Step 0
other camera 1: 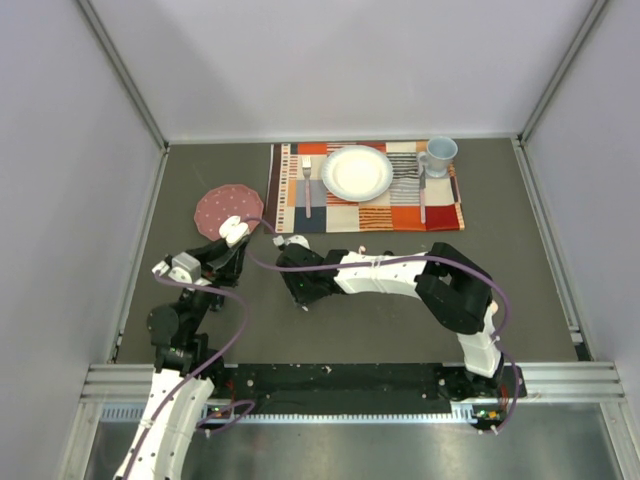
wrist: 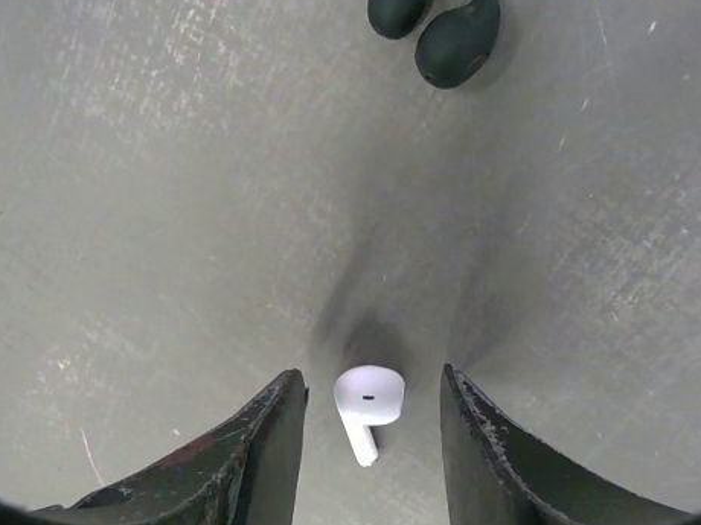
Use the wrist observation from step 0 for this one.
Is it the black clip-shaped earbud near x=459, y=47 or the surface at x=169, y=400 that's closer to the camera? Of the two, the black clip-shaped earbud near x=459, y=47 and the surface at x=169, y=400, the one nearest the camera is the black clip-shaped earbud near x=459, y=47.
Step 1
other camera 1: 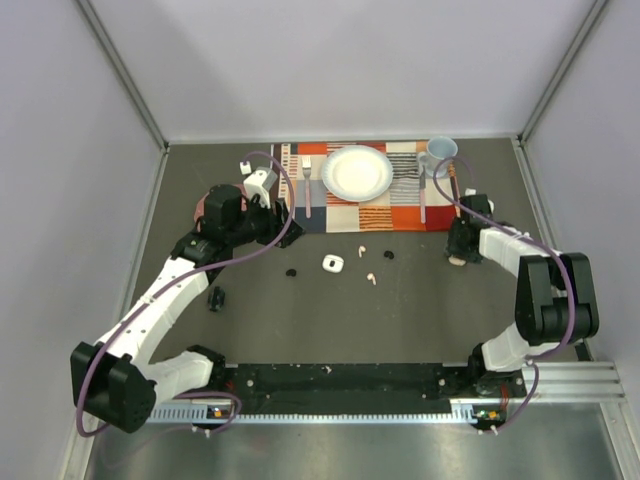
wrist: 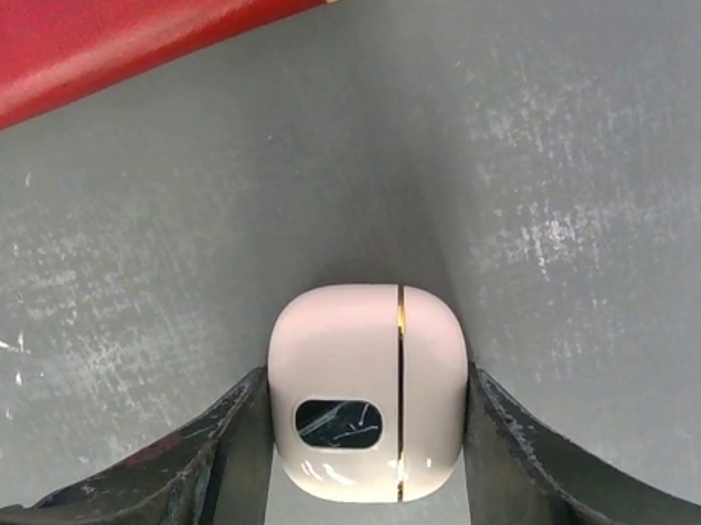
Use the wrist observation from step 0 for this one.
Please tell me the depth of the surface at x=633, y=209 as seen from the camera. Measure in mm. Looking through the camera, the surface at x=633, y=209 is about 130 mm away.
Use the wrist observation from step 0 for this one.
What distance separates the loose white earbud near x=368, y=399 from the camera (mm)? The z-distance from the camera to the loose white earbud near x=368, y=399 is 147 mm.
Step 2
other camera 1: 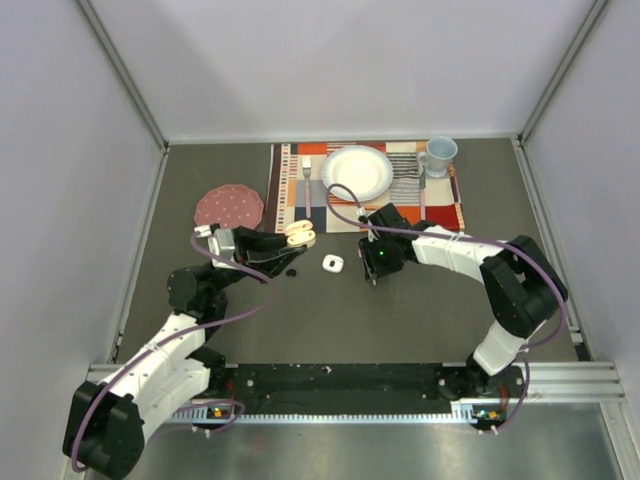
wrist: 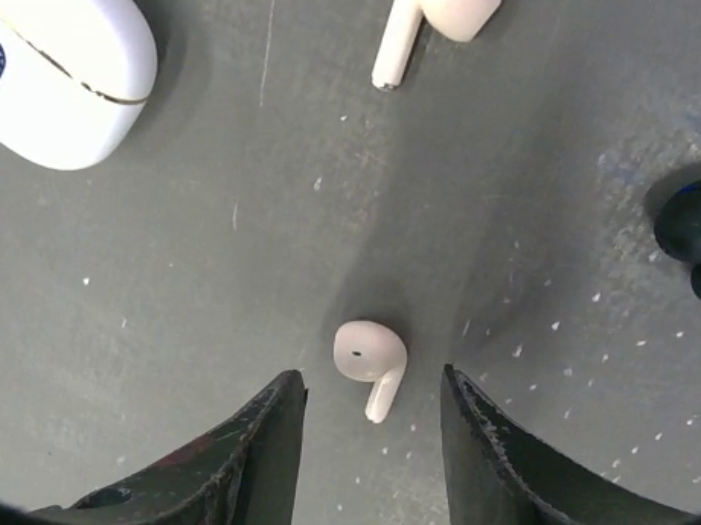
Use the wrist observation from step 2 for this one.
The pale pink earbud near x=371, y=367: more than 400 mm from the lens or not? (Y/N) N
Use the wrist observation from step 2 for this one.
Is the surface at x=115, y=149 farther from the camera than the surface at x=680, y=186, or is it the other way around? Depth comparison of the surface at x=115, y=149 and the surface at x=680, y=186: the farther is the surface at x=115, y=149.
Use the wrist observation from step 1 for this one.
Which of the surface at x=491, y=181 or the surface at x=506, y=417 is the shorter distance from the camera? Measured from the camera, the closer of the surface at x=491, y=181 and the surface at x=506, y=417 is the surface at x=506, y=417.
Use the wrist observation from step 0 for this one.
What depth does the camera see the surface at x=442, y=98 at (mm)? The depth of the surface at x=442, y=98 is 132 mm.
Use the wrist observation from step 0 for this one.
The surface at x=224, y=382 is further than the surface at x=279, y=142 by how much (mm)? The camera's distance to the surface at x=224, y=382 is greater than its distance to the surface at x=279, y=142 by 25 mm.
